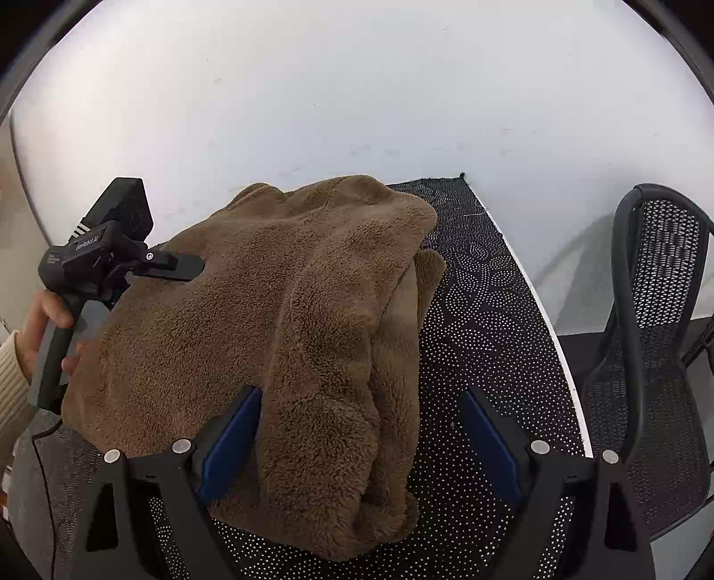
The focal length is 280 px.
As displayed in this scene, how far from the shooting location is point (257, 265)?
0.470 ft

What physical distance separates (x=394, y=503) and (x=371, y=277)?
0.288 ft

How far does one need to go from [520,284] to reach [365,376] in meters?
0.155

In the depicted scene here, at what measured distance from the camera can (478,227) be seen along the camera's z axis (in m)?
0.254

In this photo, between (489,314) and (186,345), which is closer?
(186,345)

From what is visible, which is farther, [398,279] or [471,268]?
[471,268]

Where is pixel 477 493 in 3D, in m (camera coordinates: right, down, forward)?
(0.050, 0.083, 0.092)

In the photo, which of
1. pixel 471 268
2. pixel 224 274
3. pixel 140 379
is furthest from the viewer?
pixel 471 268

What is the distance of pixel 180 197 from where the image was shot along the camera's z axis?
17.06 inches

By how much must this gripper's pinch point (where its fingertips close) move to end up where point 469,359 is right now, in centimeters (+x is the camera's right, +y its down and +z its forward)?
(6.0, -0.5, 1.6)

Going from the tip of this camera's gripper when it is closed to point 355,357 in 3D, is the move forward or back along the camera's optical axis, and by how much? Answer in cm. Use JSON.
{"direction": "back", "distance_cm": 3.9}

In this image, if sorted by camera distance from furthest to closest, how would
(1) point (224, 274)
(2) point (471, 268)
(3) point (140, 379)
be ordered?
1. (2) point (471, 268)
2. (1) point (224, 274)
3. (3) point (140, 379)

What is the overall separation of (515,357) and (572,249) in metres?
0.478

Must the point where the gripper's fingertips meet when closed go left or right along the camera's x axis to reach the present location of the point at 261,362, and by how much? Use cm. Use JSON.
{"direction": "left", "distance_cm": 4.4}

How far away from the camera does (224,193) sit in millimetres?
433

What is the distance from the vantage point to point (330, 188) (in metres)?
0.212

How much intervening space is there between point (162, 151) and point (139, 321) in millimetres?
466

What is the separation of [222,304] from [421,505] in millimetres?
136

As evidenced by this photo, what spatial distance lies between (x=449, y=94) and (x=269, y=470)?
0.459 meters

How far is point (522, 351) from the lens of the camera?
139 mm

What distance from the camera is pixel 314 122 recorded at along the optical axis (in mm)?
352

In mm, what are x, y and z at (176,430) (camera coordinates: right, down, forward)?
(-80, 54, 89)

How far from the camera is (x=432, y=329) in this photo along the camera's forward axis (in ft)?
0.553

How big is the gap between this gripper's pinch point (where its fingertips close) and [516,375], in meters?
0.083

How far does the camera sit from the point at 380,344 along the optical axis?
0.341 feet

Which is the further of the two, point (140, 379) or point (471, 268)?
point (471, 268)

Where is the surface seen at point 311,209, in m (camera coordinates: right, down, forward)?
(-0.040, -0.074, 0.203)
